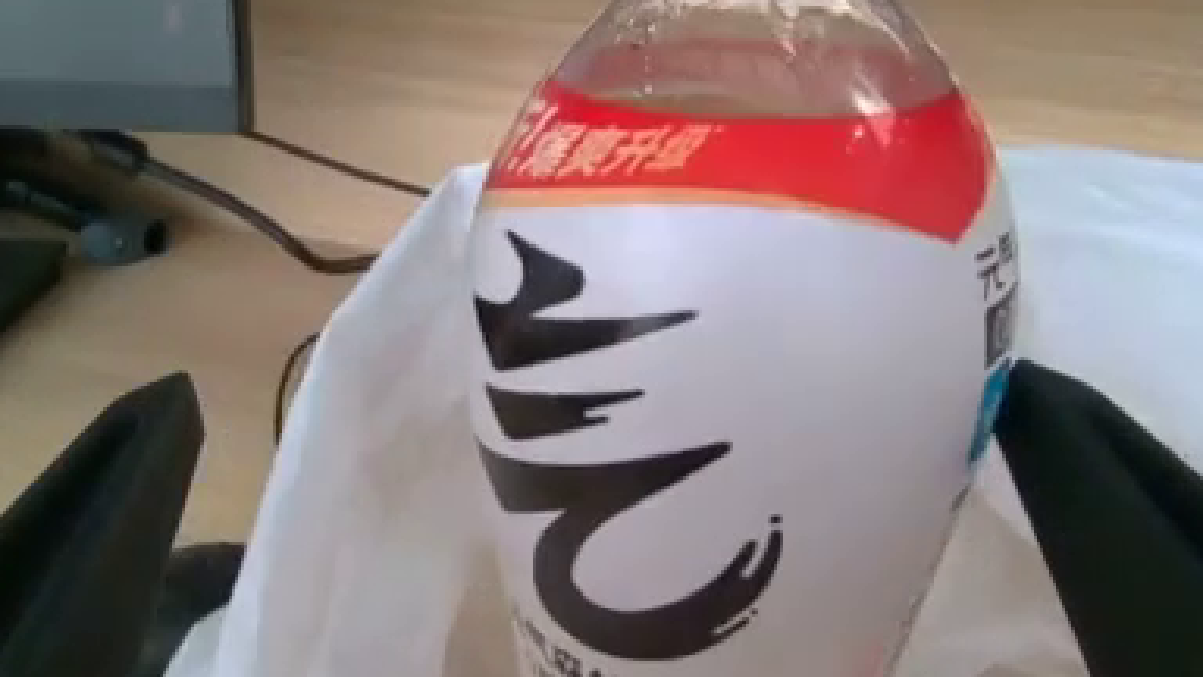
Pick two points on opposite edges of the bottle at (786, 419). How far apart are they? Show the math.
Real span: about 6.0 cm
Edges: (471, 419), (994, 419)
Apparent span = 994 - 471 = 523 px
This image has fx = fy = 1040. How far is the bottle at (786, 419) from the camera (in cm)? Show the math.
Distance from the camera = focal length * real span / apparent span = 1040 * 6.0 / 523 = 11.9 cm
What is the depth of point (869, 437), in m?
0.110
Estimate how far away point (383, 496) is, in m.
0.186
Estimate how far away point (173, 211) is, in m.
0.549
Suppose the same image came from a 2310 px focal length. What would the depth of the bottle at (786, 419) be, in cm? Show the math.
Distance from the camera = focal length * real span / apparent span = 2310 * 6.0 / 523 = 26.5 cm
